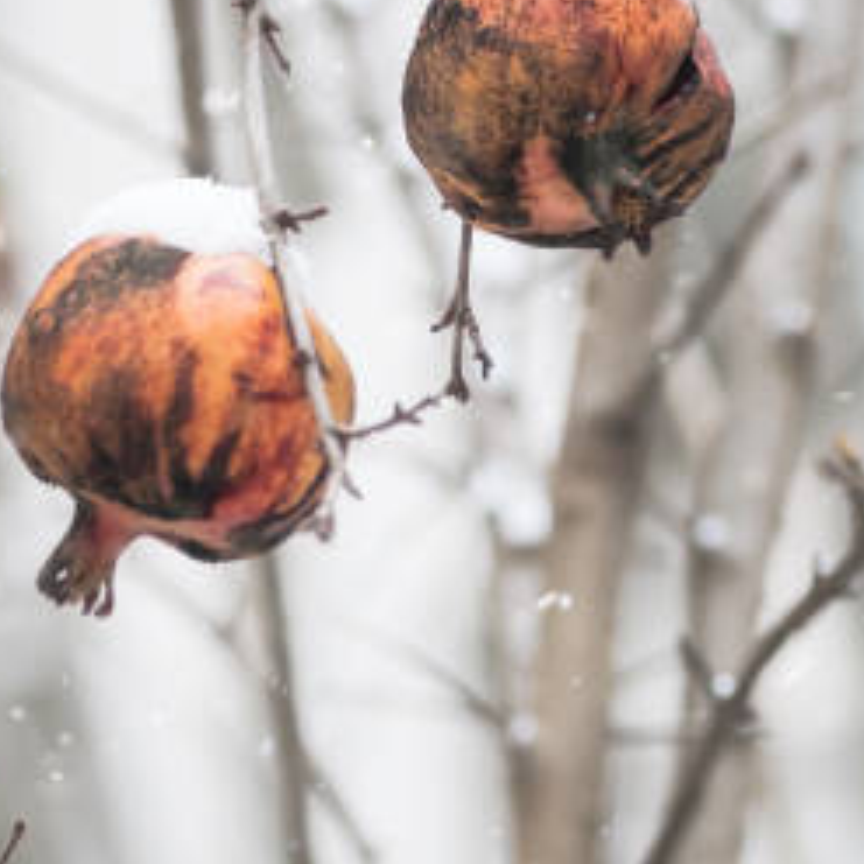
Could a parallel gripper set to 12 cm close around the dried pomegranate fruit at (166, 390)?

Yes

